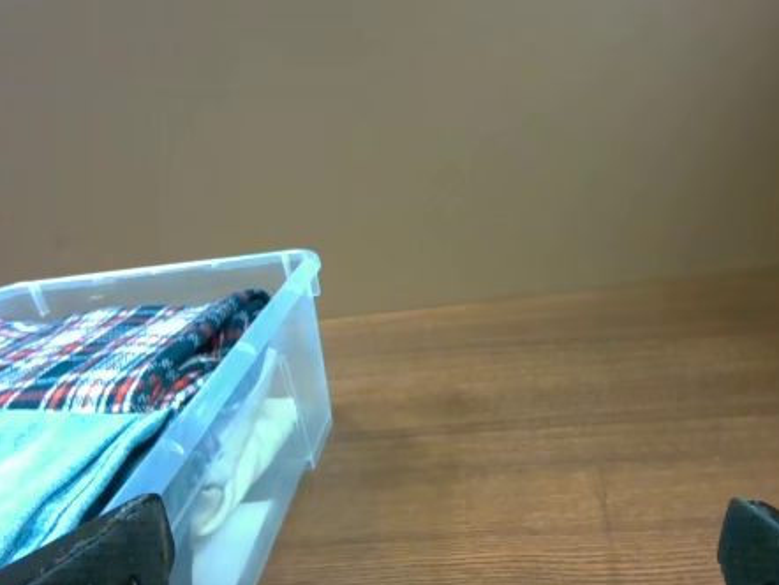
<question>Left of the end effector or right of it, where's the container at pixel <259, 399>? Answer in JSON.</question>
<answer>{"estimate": "left"}</answer>
